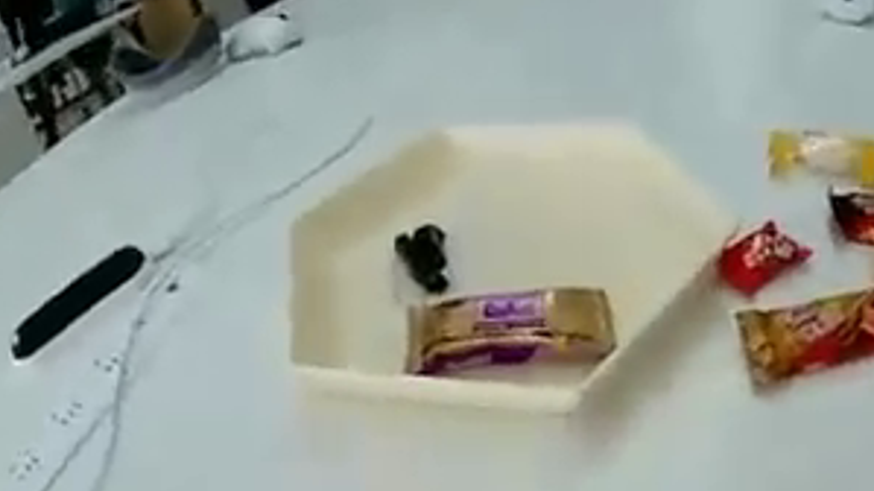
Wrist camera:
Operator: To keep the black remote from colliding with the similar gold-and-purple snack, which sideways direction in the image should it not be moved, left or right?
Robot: Right.
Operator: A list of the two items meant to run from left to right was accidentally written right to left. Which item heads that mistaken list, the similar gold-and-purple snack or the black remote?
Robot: The similar gold-and-purple snack.
